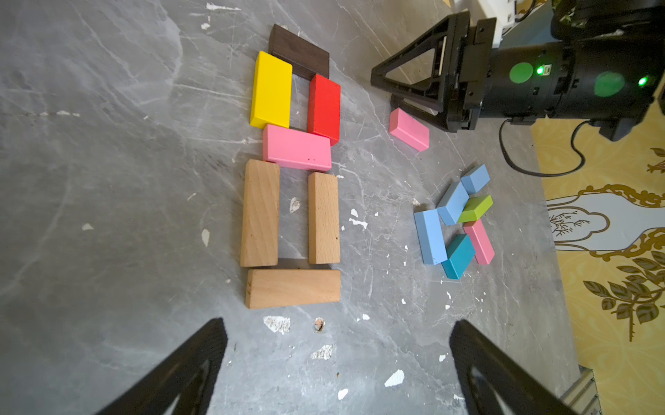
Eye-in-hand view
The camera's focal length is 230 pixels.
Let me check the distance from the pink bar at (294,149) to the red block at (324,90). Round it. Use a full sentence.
Measured point to point, the pink bar at (294,149) and the red block at (324,90) are 3 inches apart.

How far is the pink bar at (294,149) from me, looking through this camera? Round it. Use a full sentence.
The depth at the pink bar at (294,149) is 8 inches.

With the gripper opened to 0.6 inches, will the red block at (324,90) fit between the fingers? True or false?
false

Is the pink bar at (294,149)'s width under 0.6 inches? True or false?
false

